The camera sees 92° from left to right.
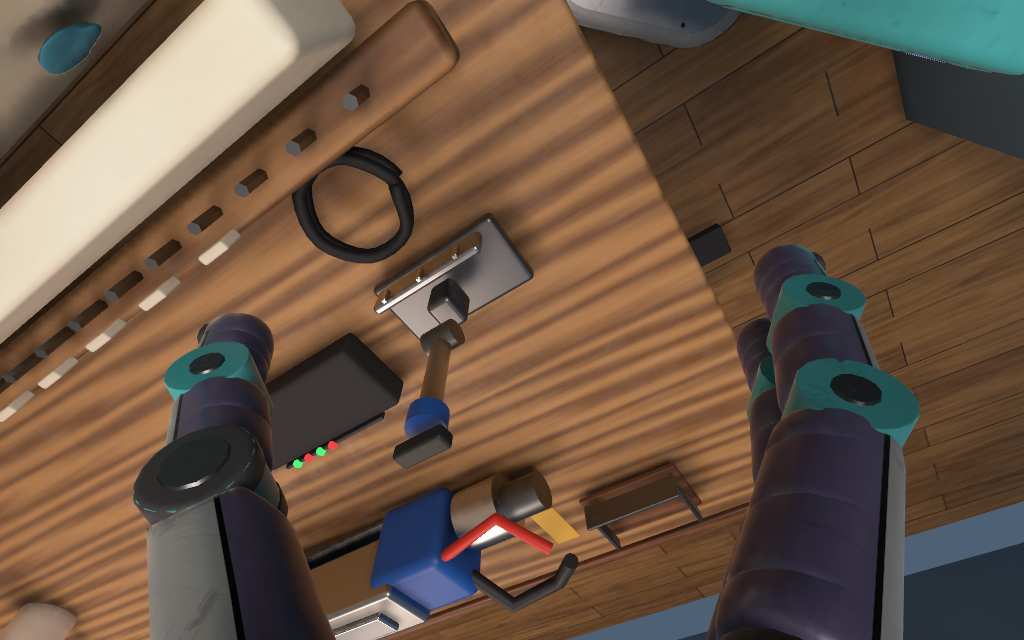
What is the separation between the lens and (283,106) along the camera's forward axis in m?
0.638

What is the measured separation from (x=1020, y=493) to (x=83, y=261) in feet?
11.002

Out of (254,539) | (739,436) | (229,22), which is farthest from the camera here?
(739,436)

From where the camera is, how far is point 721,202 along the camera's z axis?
1.465m

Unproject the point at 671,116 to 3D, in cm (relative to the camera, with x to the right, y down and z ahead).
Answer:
(42.7, -54.5, 132.9)

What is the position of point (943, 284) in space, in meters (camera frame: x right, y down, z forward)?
(1.415, -0.116, 1.627)

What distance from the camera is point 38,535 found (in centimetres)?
116.1

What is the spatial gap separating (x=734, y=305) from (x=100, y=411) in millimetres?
1706

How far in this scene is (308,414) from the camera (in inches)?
33.98

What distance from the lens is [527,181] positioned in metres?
0.695

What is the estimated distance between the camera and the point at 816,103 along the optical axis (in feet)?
4.308

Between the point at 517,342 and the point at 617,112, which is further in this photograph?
the point at 517,342

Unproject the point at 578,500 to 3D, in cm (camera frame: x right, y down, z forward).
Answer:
(14.7, 40.0, 109.9)

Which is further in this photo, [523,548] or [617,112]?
[523,548]

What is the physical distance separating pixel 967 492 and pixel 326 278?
288.9cm

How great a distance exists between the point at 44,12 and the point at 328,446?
0.711 meters

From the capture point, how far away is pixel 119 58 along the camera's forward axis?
4.083 ft

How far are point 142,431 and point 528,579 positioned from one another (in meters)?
0.941

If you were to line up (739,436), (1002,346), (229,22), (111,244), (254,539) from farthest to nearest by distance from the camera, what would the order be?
1. (1002,346)
2. (739,436)
3. (111,244)
4. (229,22)
5. (254,539)

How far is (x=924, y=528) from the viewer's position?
2.394 m

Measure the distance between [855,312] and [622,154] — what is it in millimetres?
636

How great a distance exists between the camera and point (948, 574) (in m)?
2.539
